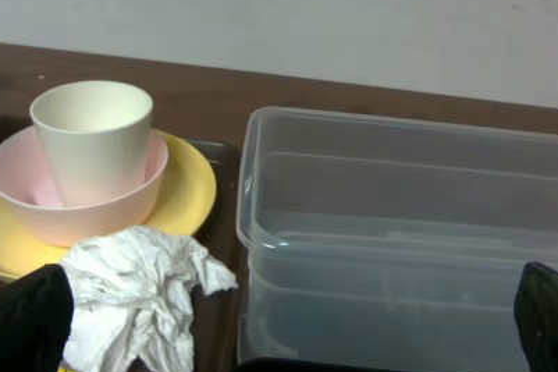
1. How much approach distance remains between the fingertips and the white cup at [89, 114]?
0.227 m
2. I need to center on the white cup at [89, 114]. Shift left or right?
Left
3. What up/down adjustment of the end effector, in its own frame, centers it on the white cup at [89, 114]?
Down 0.047 m
